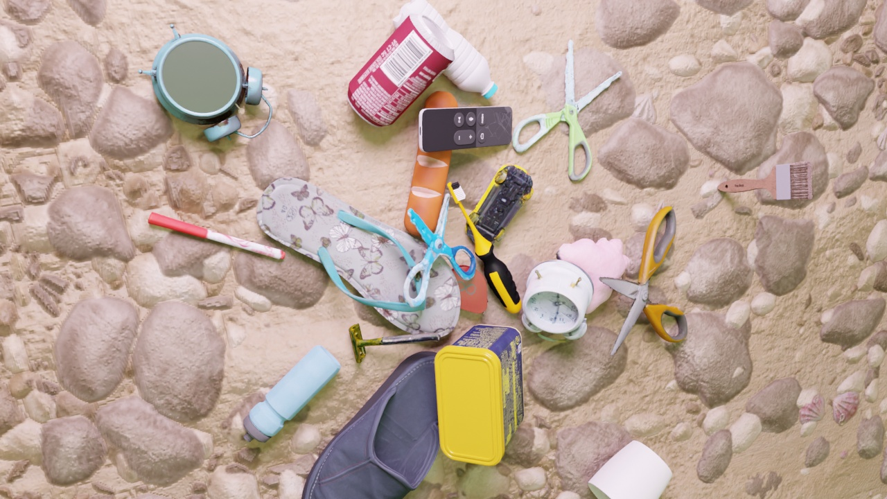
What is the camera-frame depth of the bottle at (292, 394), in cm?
71.6
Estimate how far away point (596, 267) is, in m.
0.785
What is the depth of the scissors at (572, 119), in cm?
78.0
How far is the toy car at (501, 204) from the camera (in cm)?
76.3
